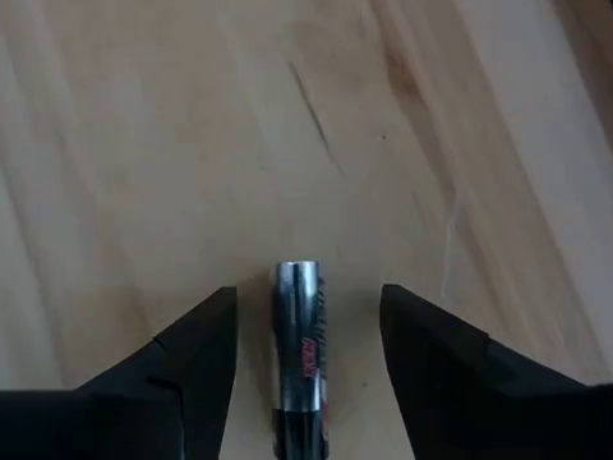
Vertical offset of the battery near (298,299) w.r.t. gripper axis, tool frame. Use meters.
Up by 0.003 m.
